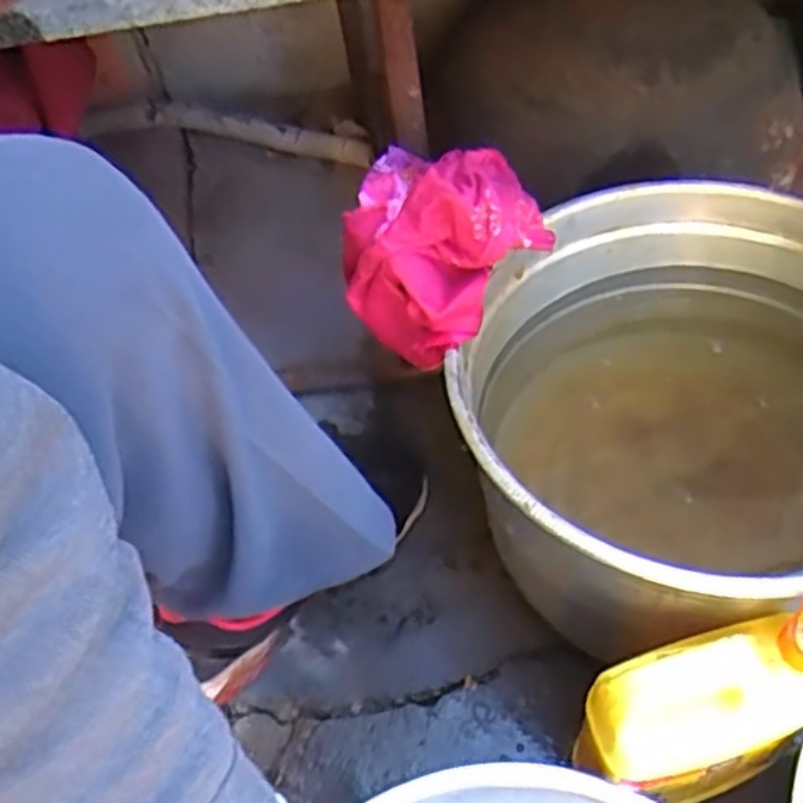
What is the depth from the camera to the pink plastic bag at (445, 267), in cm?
61.1
